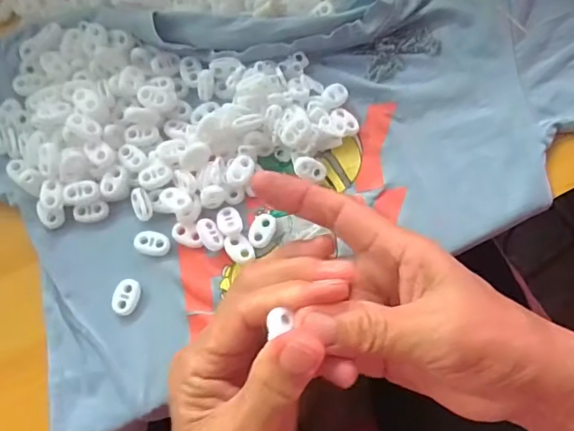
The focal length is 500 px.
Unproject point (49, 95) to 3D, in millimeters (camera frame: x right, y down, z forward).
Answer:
(-158, -80, 341)

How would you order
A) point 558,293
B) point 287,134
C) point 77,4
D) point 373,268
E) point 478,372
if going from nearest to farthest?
point 478,372, point 373,268, point 287,134, point 77,4, point 558,293

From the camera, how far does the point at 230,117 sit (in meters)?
0.327

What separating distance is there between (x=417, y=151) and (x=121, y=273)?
0.700 feet

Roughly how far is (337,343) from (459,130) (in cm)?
19.7

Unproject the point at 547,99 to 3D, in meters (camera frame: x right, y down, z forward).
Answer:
(0.180, -0.080, 0.335)

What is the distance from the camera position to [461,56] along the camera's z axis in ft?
1.150

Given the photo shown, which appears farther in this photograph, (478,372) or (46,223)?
(46,223)

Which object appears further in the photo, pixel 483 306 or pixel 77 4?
pixel 77 4

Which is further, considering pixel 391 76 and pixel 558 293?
pixel 558 293

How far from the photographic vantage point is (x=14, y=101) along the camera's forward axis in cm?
35.3

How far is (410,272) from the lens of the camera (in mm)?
229

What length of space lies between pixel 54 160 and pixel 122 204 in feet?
0.163

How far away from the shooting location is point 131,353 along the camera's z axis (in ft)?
1.043

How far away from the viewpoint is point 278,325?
21.1 centimetres

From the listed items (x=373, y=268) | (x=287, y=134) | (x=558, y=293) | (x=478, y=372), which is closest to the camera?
(x=478, y=372)

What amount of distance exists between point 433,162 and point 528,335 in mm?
151

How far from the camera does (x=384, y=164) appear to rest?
1.106 feet

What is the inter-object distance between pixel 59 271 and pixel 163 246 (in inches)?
2.71

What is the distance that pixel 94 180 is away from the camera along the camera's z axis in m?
0.336

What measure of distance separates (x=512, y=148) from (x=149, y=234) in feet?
0.817

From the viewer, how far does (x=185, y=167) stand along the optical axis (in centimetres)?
33.6

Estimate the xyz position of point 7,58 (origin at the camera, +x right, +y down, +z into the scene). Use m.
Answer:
(-0.198, -0.111, 0.365)
